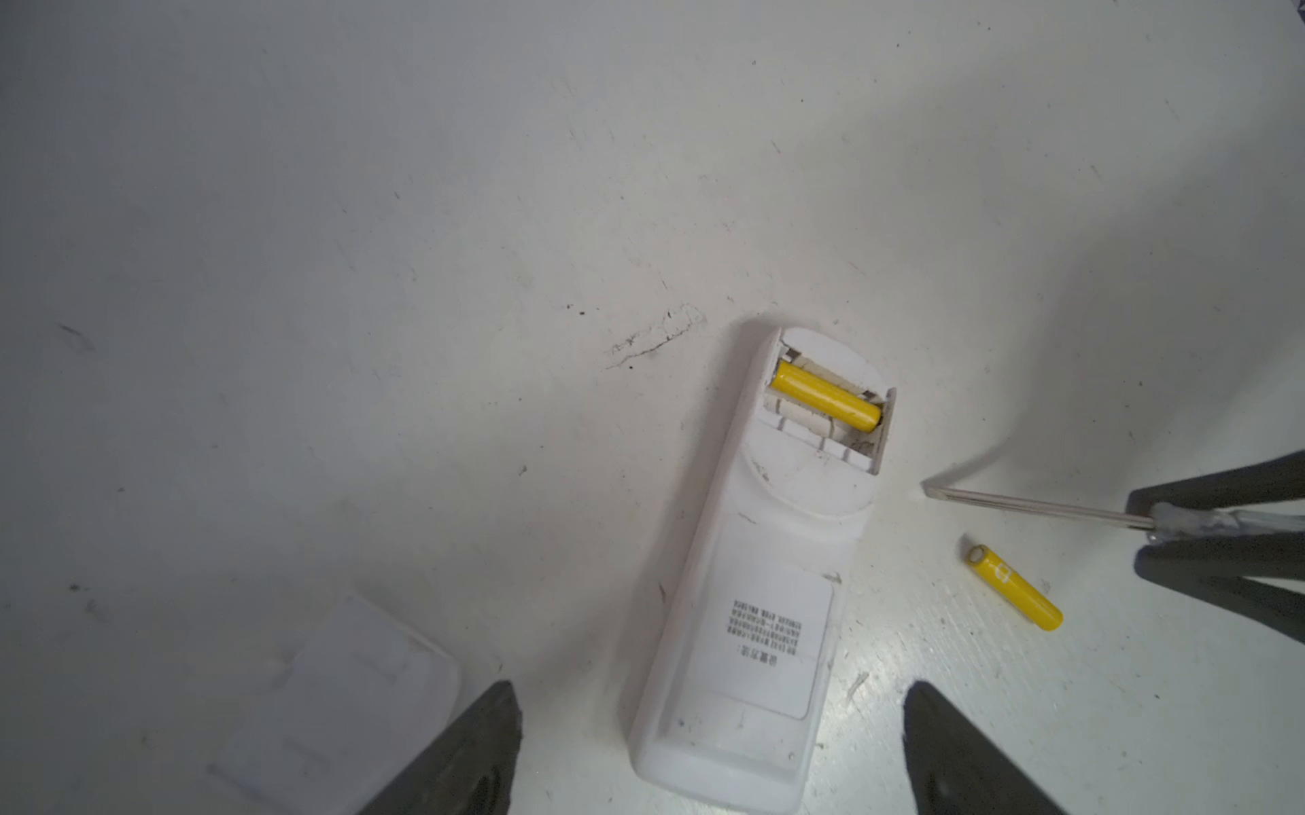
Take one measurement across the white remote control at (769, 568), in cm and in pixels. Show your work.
Physical size ≈ 5.3 cm
Edges: (689, 549), (846, 587)
Size in pixels = √((846 - 689)² + (587 - 549)²) = 162 px
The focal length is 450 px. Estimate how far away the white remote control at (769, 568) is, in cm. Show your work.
Depth = focal length · physical size / size in pixels = 450 · 5.3 / 162 = 14.7 cm
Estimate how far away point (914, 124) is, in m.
0.223
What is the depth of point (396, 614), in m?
0.131
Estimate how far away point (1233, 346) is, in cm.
26.4
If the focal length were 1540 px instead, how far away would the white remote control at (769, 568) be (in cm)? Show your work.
Depth = focal length · physical size / size in pixels = 1540 · 5.3 / 162 = 50.4 cm
